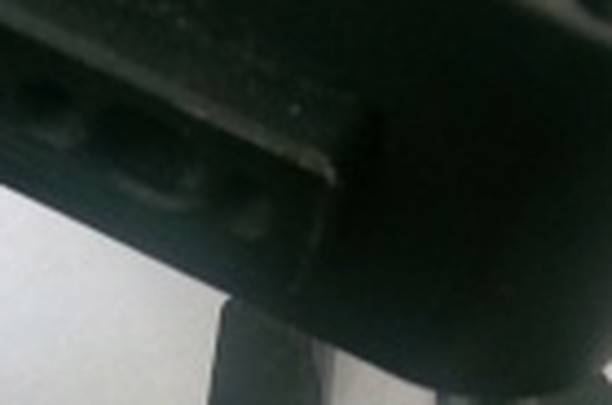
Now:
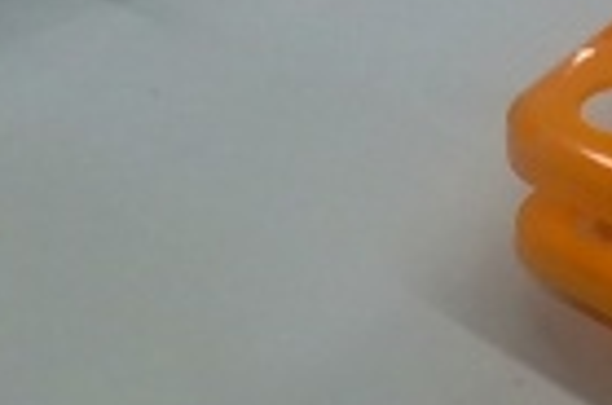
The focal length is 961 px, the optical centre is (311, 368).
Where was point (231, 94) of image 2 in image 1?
out of view
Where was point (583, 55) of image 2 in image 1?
out of view
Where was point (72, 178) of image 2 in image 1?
out of view
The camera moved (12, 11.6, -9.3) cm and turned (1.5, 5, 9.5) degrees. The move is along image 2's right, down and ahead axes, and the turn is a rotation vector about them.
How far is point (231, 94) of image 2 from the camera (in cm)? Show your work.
In image 1: out of view, so can't triangulate
Depth ~ 29.1 cm
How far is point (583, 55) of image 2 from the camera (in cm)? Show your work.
In image 1: out of view, so can't triangulate
Depth ~ 19.8 cm
